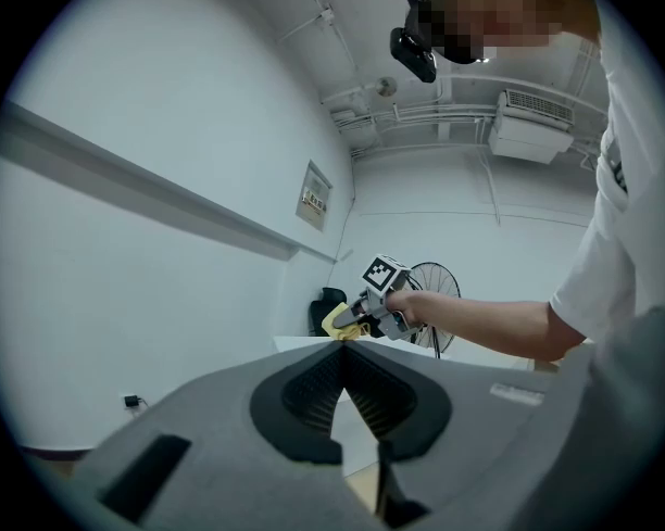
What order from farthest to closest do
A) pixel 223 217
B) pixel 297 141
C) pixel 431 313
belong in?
pixel 297 141, pixel 223 217, pixel 431 313

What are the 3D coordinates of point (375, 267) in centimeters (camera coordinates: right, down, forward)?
(8.5, 0.4, 32.1)

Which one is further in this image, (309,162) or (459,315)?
(309,162)

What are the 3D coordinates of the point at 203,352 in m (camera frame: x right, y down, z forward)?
(-0.791, 0.532, 0.801)

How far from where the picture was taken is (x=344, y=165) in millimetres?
1899

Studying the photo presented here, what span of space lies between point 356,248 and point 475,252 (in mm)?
1314

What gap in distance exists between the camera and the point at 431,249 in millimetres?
1572

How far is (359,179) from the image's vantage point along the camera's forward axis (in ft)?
6.872

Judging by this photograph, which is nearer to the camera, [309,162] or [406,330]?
[406,330]

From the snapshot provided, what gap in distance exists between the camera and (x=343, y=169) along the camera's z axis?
188.0cm

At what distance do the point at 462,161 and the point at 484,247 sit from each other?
3.710 ft

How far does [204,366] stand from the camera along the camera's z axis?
792 millimetres

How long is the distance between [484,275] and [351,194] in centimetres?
184.9

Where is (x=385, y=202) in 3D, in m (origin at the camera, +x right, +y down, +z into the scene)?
(0.644, -0.778, 1.888)

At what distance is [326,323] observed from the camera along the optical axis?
1.245 ft

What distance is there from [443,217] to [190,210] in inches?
85.84

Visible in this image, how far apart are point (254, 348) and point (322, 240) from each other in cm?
112.4

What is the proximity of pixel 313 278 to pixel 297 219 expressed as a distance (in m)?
0.599

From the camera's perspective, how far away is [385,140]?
191.0 centimetres

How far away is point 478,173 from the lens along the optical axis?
55.38 inches

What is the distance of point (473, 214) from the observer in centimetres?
141.3

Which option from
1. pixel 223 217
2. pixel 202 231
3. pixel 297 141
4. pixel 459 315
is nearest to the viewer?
pixel 459 315

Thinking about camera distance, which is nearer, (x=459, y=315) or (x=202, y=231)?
(x=459, y=315)
